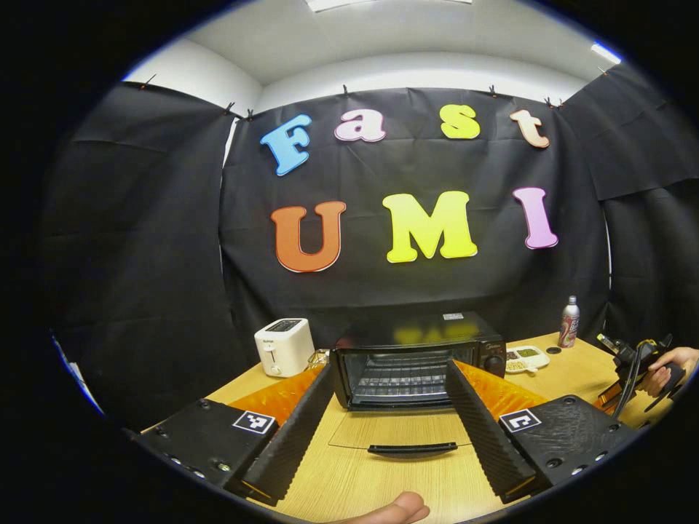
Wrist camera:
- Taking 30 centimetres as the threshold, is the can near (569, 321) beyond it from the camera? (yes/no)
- Yes.
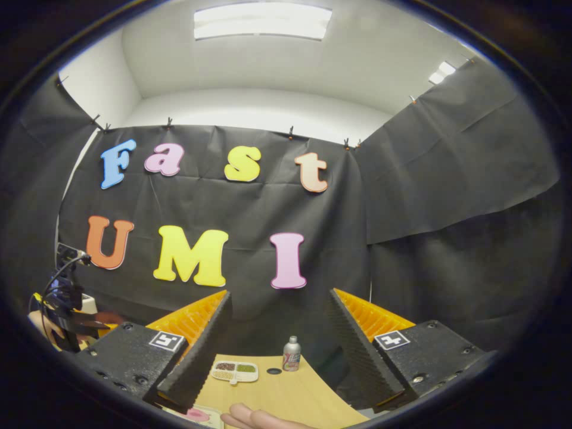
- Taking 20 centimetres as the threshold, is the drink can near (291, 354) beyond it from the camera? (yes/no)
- Yes.
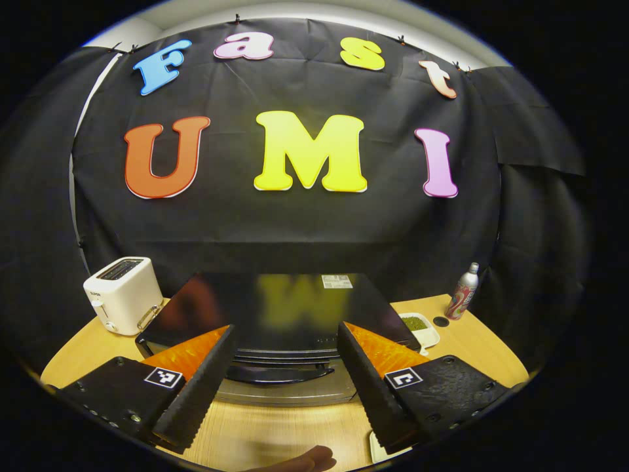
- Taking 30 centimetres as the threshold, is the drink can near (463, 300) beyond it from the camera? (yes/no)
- Yes.
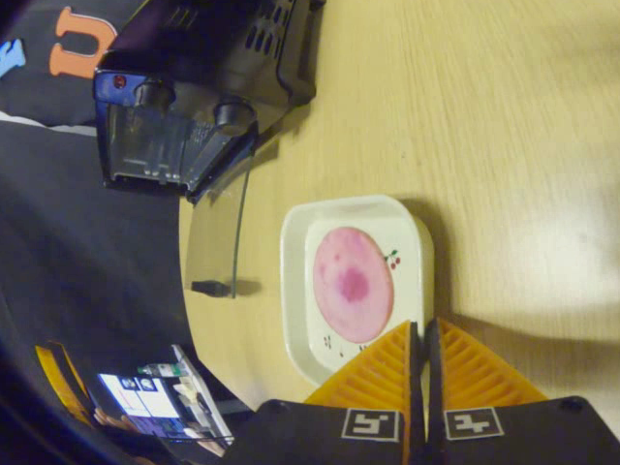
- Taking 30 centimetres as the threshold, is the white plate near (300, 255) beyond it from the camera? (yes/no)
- No.
